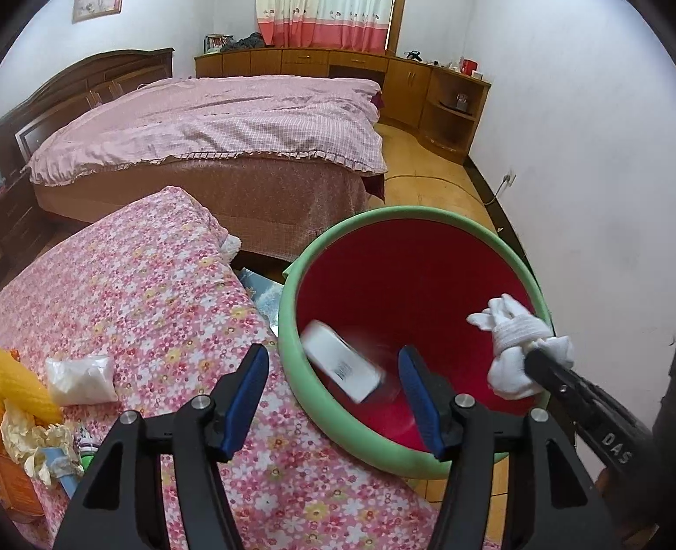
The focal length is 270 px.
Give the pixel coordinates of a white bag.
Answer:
[81, 380]

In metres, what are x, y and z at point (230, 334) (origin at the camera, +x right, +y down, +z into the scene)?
(-0.074, 0.041, 0.173)

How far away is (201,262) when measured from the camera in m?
0.217

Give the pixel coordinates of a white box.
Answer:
[340,363]

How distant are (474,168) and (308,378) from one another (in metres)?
2.153

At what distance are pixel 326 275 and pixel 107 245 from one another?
25.9 centimetres

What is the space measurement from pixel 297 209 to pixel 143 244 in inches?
19.59

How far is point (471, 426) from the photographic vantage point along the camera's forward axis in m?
0.061

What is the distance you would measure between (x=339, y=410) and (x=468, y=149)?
2.397 metres

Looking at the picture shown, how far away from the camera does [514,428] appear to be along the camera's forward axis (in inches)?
2.39

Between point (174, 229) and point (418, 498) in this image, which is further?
point (174, 229)

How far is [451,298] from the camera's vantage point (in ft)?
0.995

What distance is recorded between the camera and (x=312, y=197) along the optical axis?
2.211 ft

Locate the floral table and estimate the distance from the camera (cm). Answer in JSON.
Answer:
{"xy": [144, 288], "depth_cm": 19.2}

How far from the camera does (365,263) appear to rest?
10.77 inches

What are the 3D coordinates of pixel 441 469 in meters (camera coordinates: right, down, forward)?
(0.056, 0.104, 0.109)

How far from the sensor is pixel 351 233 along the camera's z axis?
9.75 inches

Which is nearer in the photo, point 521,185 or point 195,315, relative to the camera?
point 195,315

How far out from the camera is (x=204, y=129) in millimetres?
663

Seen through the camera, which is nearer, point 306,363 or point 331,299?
point 306,363
